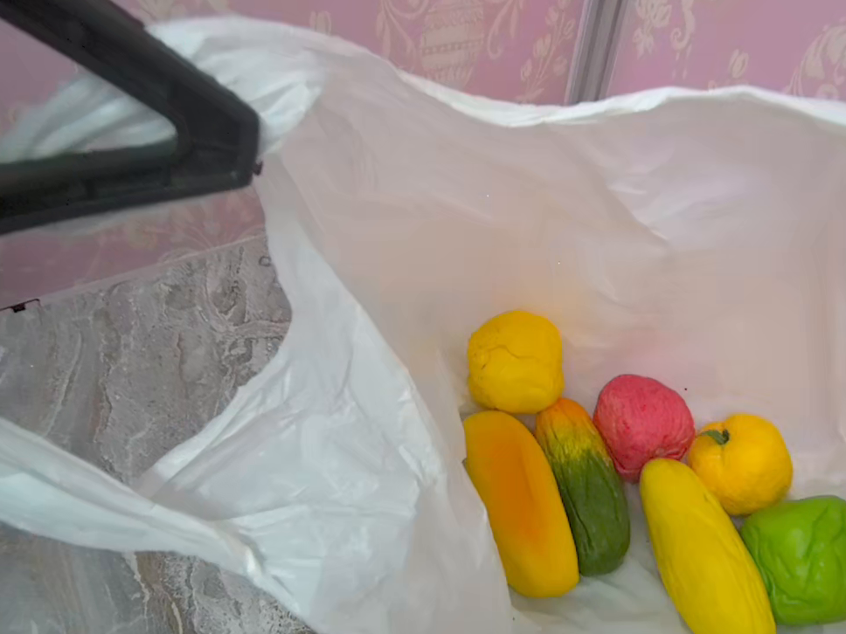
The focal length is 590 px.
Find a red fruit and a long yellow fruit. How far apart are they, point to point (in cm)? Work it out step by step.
Red fruit: pixel (646, 421), depth ≈ 40.0 cm
Long yellow fruit: pixel (506, 461), depth ≈ 38.5 cm
Difference across the image ≈ 9.8 cm
Depth difference = 40.0 - 38.5 = 1.5 cm
Distance = √(difference across the image² + depth difference²) = √(9.8² + 1.5²) = 9.9 cm
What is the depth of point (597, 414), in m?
0.421
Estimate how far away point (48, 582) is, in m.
0.341
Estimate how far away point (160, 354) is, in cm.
45.2
